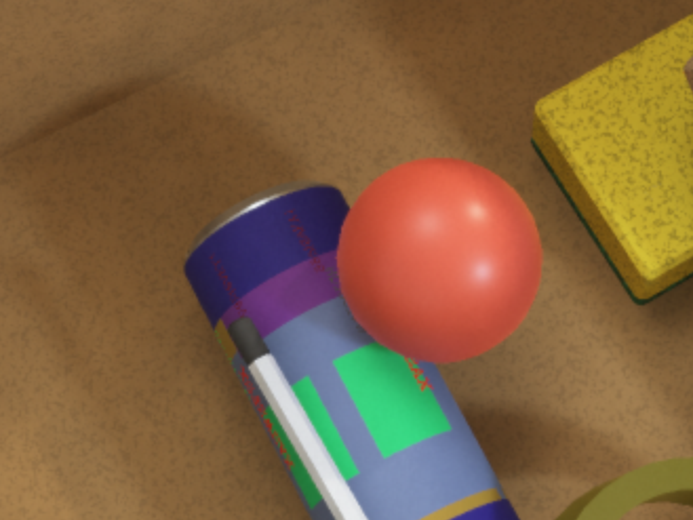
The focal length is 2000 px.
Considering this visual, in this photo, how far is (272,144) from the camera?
64.4cm

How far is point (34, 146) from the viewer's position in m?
0.65

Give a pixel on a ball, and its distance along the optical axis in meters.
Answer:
[439,260], 0.532 meters

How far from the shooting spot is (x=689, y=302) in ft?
2.04

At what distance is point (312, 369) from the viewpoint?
569 millimetres

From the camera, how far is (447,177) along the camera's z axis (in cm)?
54.3
